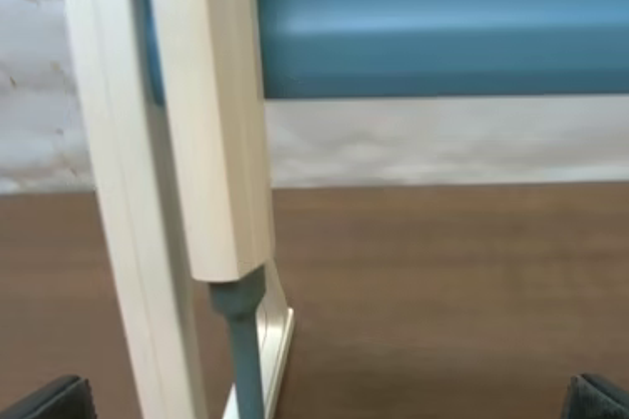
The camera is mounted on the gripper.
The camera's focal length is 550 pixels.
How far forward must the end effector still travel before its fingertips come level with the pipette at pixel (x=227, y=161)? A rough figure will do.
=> ~5 cm
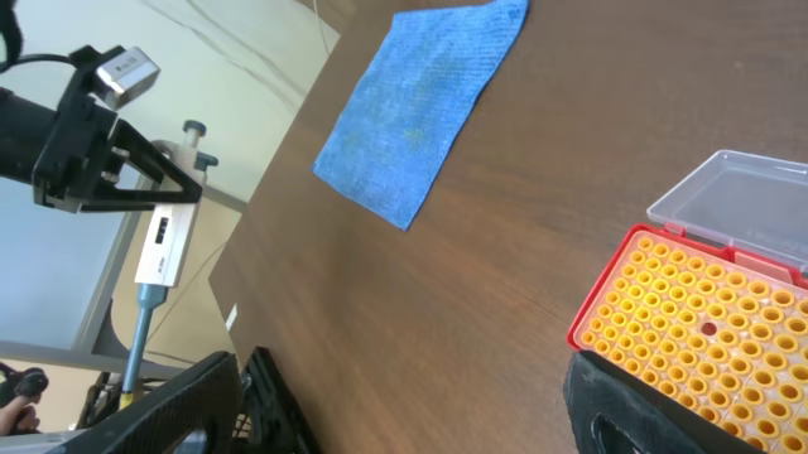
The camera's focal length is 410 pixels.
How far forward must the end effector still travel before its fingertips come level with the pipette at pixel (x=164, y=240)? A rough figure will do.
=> ~21 cm
